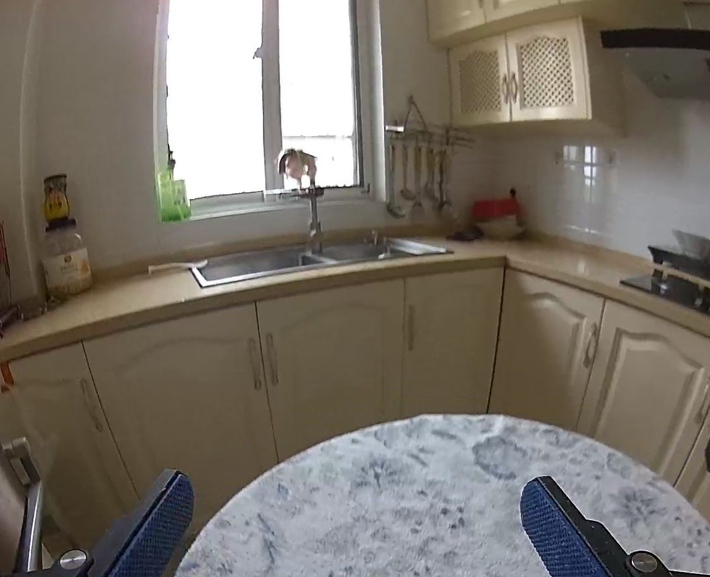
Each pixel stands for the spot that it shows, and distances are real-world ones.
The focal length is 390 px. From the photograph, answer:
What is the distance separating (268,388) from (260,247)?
2.120 feet

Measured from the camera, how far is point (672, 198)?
4.007ft

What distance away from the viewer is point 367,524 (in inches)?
13.84

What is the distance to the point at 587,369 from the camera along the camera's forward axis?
114.1 cm

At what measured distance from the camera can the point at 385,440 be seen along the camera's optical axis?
491 mm

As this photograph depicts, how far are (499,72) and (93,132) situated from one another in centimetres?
163.4

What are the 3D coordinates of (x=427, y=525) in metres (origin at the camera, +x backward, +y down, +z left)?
(-0.346, 0.231, -0.073)

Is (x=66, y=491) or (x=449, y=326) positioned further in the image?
(x=449, y=326)

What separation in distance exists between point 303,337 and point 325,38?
142.2 cm

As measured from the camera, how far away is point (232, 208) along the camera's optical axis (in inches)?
60.92

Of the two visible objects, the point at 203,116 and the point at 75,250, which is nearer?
the point at 75,250

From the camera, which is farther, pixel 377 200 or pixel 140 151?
pixel 377 200

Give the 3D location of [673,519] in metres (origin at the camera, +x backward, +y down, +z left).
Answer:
(-0.291, 0.234, -0.361)

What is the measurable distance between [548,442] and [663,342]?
2.481 feet

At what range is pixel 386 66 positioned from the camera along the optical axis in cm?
166.9

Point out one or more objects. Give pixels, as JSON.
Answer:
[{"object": "sink", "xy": [312, 261]}]

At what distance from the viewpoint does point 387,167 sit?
1774 millimetres

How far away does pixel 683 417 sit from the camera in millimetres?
828
